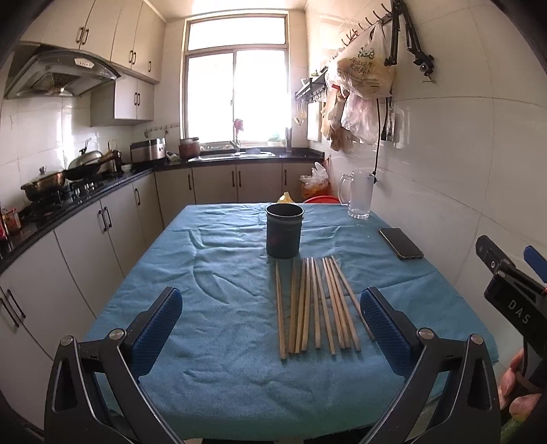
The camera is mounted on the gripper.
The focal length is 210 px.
- Check whether the distance from the camera to pixel x=121, y=156 exceeds 0.85 m.
- Yes
- distance from camera to pixel x=290, y=278? Answer in m.
- 0.39 m
- What's the length of the vector from pixel x=251, y=53 to pixel x=306, y=139? Answer in m.
- 1.18 m
- How far does pixel x=156, y=99 lie from the point of view of this shot? Answer in m.
- 1.70 m
- Let me know the depth of pixel x=251, y=53. Answer in m.
- 1.68 m
- Estimate the camera's range to pixel x=215, y=57. Answer in m.
- 1.67 m
- What's the range from the camera to pixel x=257, y=154? Answer in m.
- 1.75 m
